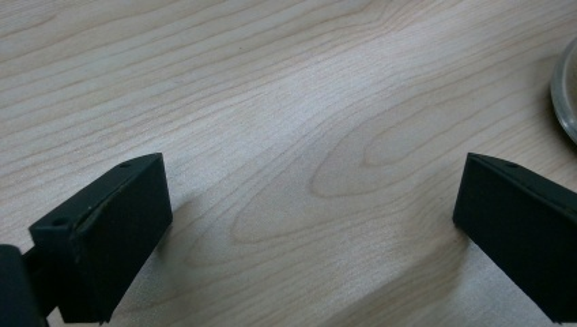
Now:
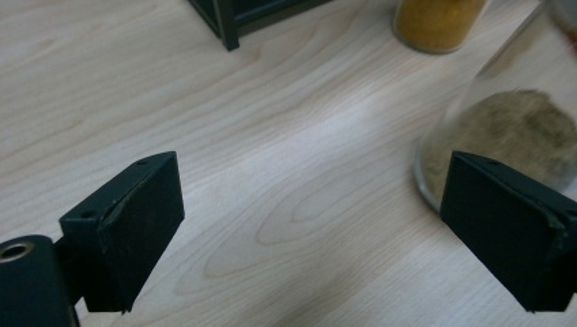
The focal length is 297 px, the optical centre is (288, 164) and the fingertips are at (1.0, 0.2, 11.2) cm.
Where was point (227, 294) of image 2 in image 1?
[268, 270]
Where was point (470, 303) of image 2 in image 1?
out of view
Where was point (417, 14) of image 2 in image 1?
out of view
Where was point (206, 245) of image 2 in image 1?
[233, 195]
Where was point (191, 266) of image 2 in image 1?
[210, 224]
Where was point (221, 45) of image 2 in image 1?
out of view
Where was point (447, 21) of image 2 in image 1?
out of view
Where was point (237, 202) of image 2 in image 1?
[279, 134]
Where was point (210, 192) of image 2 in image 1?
[238, 119]
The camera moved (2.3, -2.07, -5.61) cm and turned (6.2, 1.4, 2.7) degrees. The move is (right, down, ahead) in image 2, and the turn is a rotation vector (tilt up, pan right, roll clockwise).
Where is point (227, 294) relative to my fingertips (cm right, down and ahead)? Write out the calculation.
In image 1: (268, 270)
Lens distortion: small
Corrected for the turn = (268, 270) rotated by (-6.2, -1.4, -2.7) degrees = (266, 309)
Parallax in x = 266 - 227 = 39 px
Pixels from centre = 266 - 288 = -22 px
Depth = (focal length * move right - pixels from centre * move ahead) / parallax = (297 * 2.3 - (-22) * (-5.61)) / 39 = (683.1 - 123.42) / 39 = 559.68 / 39 = 14.4 cm
Right of the camera = (x - centre x) * depth / focal length = (227 - 288) * 14.4 / 297 = -3.0 cm
Down from the camera = (y - centre y) * depth / focal length = (294 - 164) * 14.4 / 297 = 6.3 cm
From the fingertips = (right, down, depth) - fingertips = (-3.0, 6.3, 14.4) - (1.0, 0.2, 11.2) = (-4.0, 6.1, 3.2) cm
Between the fingers? no
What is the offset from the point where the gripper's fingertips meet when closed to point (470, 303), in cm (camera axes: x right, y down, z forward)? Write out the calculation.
In image 1: out of view, so can't triangulate
Estimated depth ≈ 14.5 cm
Right of the camera ≈ 9.0 cm
Down from the camera ≈ 6.9 cm
From the fingertips = (right, down, depth) - fingertips = (9.0, 6.9, 14.5) - (1.0, 0.2, 11.2) = (8.0, 6.7, 3.3) cm
Between the fingers? no
